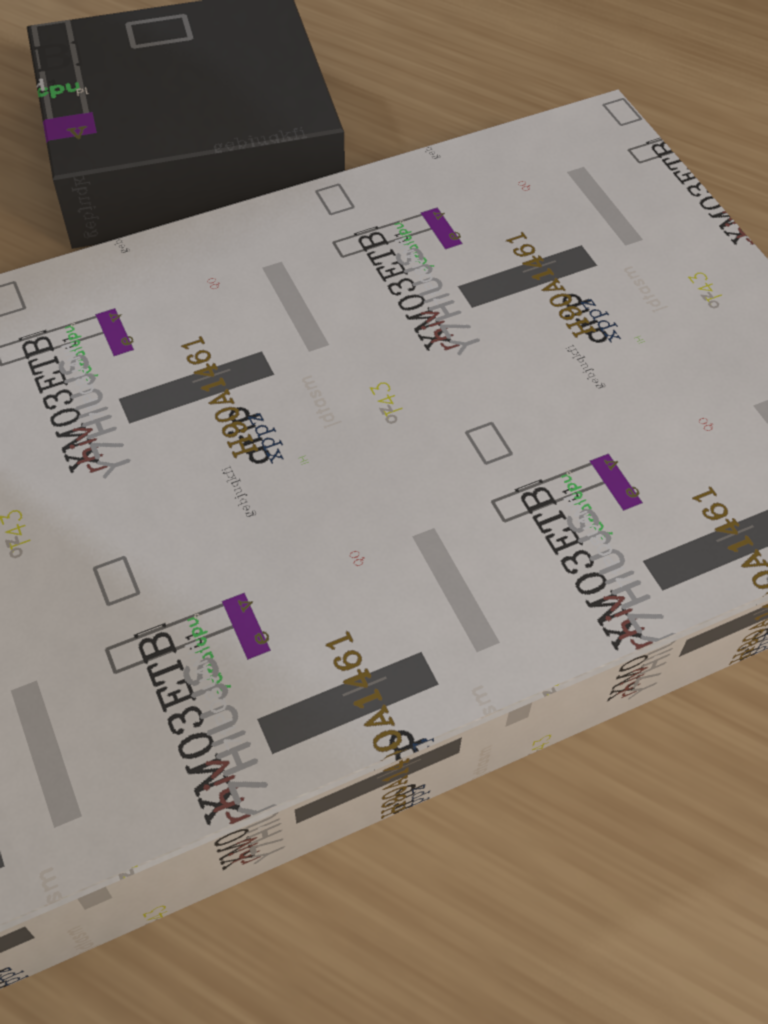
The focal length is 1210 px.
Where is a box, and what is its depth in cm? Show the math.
Pixel: (180, 112)
Endpoints: (46, 138), (327, 89)
Span in the image = √((327 − 46)² + (138 − 89)²) = 285 px
True span ≈ 8.3 cm
Distance = focal length × true span / span in the image = 1210 × 8.3 / 285 = 35.2 cm
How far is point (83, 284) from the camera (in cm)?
30.9
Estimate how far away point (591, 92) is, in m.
0.40
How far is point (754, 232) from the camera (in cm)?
36.8
